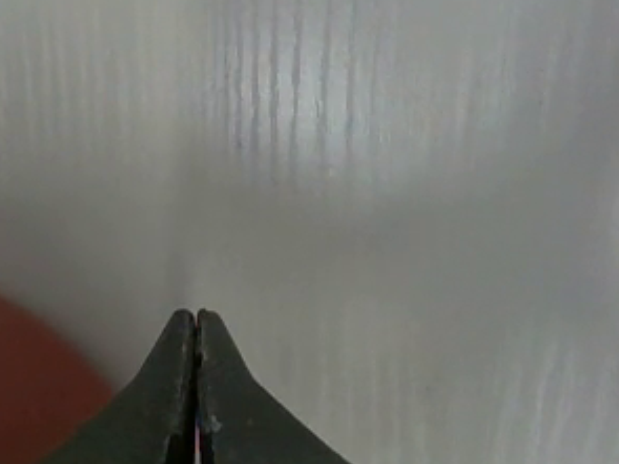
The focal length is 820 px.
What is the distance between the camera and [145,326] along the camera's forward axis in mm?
189

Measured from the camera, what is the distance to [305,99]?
16.2 cm

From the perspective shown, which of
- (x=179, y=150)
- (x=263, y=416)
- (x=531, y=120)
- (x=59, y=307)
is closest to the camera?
(x=263, y=416)

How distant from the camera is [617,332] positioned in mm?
157

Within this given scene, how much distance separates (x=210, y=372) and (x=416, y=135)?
0.07 m

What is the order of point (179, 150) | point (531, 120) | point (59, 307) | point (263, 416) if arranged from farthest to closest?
1. point (59, 307)
2. point (179, 150)
3. point (531, 120)
4. point (263, 416)

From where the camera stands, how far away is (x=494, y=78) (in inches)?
5.93

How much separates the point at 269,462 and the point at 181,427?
16 mm

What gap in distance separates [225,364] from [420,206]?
5.9 cm

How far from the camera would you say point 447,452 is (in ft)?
0.57

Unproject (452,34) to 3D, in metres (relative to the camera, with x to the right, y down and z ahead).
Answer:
(0.025, -0.035, 0.150)

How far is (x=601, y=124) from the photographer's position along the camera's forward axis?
148mm

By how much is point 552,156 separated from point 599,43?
21 mm

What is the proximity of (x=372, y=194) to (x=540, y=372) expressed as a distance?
0.05 meters

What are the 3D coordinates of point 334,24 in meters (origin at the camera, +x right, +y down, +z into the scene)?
(0.005, -0.039, 0.156)

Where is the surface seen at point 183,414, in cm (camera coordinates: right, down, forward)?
(-1.5, 2.2, 10.0)

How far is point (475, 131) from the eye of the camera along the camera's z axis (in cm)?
15.4

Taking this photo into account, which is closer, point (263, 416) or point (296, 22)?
point (263, 416)

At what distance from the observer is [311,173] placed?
6.52 inches

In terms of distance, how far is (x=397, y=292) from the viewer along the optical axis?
0.17 m

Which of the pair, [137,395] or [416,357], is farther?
[416,357]

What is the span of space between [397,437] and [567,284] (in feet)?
0.16

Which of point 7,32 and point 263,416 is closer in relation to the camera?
point 263,416
